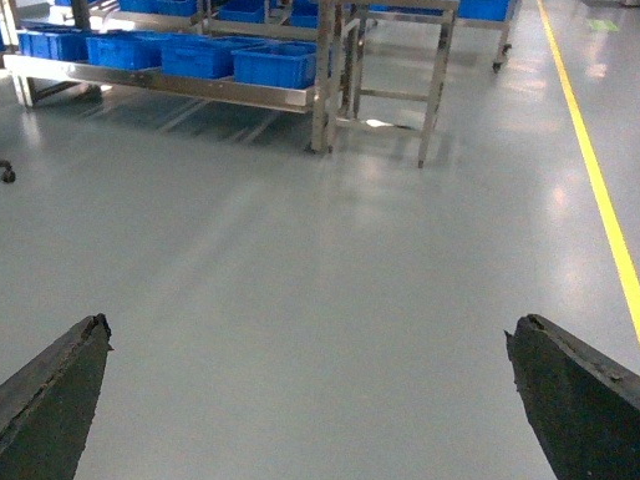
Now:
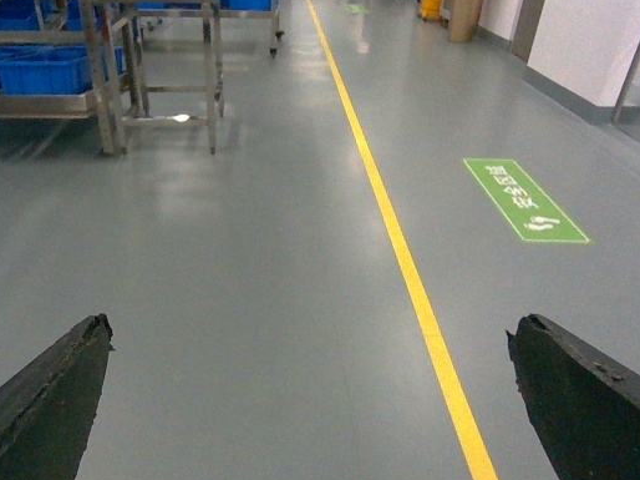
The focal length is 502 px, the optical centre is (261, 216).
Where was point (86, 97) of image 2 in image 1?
[307, 93]
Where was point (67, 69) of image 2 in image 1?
[295, 64]
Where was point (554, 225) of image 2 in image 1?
out of view
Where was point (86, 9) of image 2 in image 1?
[324, 8]
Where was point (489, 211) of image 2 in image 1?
out of view
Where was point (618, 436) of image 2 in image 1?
on the gripper
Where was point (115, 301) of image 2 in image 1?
[307, 297]
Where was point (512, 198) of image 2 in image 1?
out of view
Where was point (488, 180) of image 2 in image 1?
out of view
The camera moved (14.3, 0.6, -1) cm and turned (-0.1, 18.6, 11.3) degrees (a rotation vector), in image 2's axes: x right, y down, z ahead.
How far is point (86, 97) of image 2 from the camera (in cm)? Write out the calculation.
Same point in image 1: (307, 93)
Lens distortion: small
Without the rotation = (307, 93) rotated by (0.1, -18.6, -11.3) degrees = (116, 98)
Shift in x = 116 - 86 = 30 px
Pixels from centre = 116 - 261 = -145 px
Depth = (focal length × move right - pixels from centre × move ahead) / shift = (502 × 14.3 - (-145) × (-1)) / 30 = (7178.6 - 145) / 30 = 7033.6 / 30 = 234.5 cm
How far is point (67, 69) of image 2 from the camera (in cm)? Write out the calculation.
Same point in image 1: (295, 64)
Lens distortion: small
Without the rotation = (295, 64) rotated by (0.1, -18.6, -11.3) degrees = (98, 69)
Shift in x = 98 - 67 = 31 px
Pixels from centre = 98 - 261 = -163 px
Depth = (focal length × move right - pixels from centre × move ahead) / shift = (502 × 14.3 - (-163) × (-1)) / 31 = (7178.6 - 163) / 31 = 7015.6 / 31 = 226.3 cm
